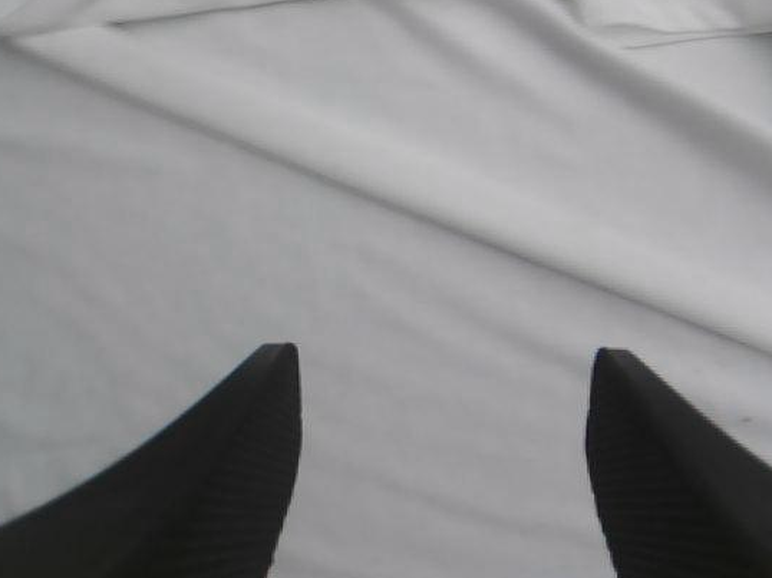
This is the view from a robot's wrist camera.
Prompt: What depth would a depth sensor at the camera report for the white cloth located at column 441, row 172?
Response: 323 mm

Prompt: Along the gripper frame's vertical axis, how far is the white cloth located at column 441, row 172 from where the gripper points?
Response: down 25 mm

